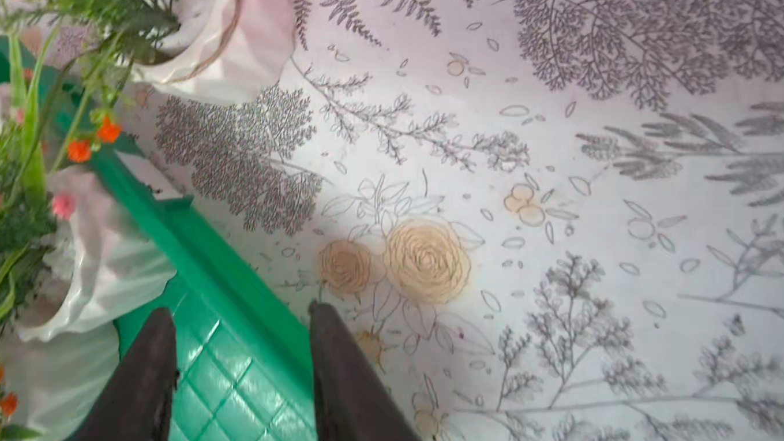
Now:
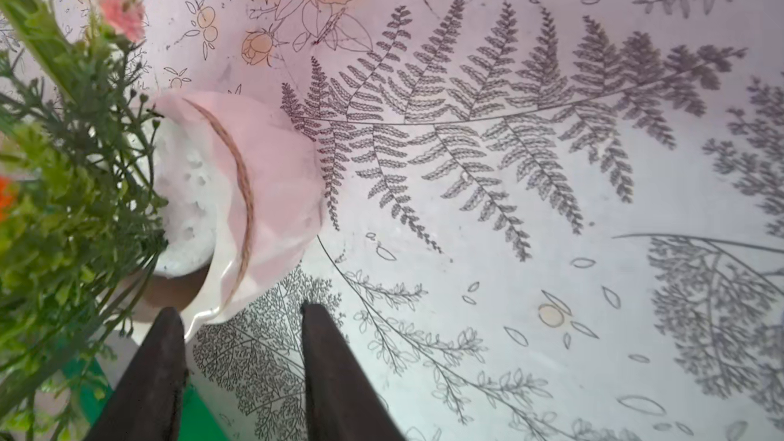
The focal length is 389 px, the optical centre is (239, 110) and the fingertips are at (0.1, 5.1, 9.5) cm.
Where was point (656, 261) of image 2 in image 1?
[518, 12]
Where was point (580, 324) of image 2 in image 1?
[474, 68]
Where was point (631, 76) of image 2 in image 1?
out of view
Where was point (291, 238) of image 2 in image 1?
[269, 48]
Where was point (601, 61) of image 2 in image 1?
out of view
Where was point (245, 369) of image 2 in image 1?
[235, 178]
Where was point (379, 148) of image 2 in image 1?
out of view
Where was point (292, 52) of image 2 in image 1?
out of view
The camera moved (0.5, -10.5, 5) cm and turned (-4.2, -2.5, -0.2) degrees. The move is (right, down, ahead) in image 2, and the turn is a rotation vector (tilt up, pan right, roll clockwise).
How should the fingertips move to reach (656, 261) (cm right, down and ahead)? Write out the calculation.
In image 1: (518, 12)
Lens distortion: small
With the camera's turn undone = (518, 12) rotated by (4.2, 2.5, 0.2) degrees = (552, -22)
Parallax in y = -22 − 261 = -283 px
Pixels from centre = -22 − 110 = -132 px
Depth = (focal length × move down − pixels from centre × move ahead) ÷ parallax = (389 × (-10.5) − (-132) × 5) ÷ (-283) = (-4084.5 − (-660)) ÷ (-283) = -3424.5 ÷ (-283) = 12.1 cm
Right of the camera ≈ 13.0 cm
Down from the camera ≈ 4.4 cm
Offset = (right, down, depth) − fingertips = (13.0, 4.4, 12.1) − (0.1, 5.1, 9.5) = (12.9, -0.7, 2.6) cm
Is that point where the fingertips would close? no
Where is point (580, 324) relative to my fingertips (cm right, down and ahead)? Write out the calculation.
In image 1: (474, 68)
Lens distortion: small
With the camera's turn undone = (474, 68) rotated by (4.2, 2.5, 0.2) degrees = (501, 38)
Parallax in y = 38 − 324 = -286 px
Pixels from centre = 38 − 110 = -72 px
Depth = (focal length × move down − pixels from centre × move ahead) ÷ parallax = (389 × (-10.5) − (-72) × 5) ÷ (-286) = (-4084.5 − (-360)) ÷ (-286) = -3724.5 ÷ (-286) = 13.0 cm
Right of the camera ≈ 11.4 cm
Down from the camera ≈ 6.7 cm
Offset = (right, down, depth) − fingertips = (11.4, 6.7, 13.0) − (0.1, 5.1, 9.5) = (11.3, 1.6, 3.5) cm
Is that point where the fingertips would close? no
